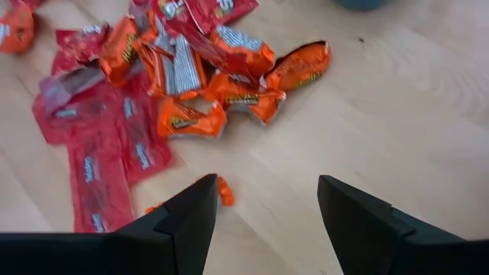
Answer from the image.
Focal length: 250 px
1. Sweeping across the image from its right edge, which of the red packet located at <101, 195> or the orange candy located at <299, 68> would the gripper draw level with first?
The orange candy.
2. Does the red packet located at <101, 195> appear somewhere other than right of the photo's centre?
Yes.
